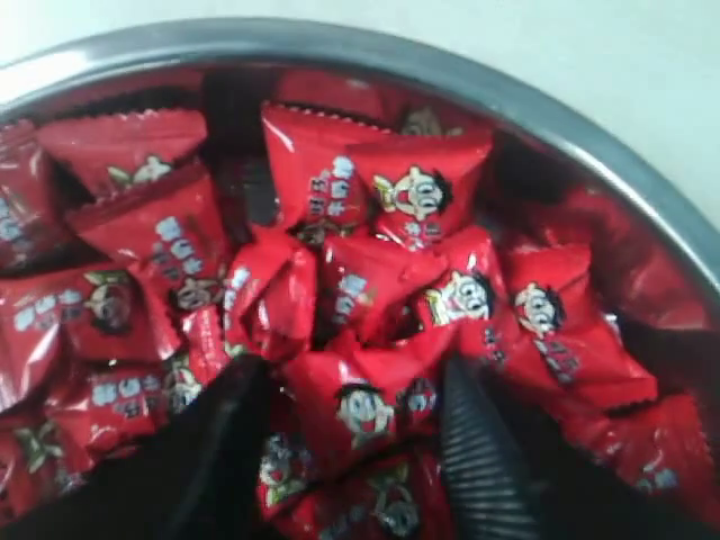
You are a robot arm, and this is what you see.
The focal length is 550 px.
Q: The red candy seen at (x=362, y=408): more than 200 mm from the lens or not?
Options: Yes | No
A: No
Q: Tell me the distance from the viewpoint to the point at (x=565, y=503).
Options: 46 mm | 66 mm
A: 66 mm
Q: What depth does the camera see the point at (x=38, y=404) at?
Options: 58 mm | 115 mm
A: 115 mm
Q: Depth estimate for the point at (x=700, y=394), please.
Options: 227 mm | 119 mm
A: 119 mm
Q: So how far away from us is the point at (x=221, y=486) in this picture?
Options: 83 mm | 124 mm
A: 83 mm
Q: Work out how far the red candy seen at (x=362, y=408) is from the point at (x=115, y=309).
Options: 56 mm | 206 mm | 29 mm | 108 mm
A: 56 mm
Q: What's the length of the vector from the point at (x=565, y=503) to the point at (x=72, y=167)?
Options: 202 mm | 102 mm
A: 102 mm
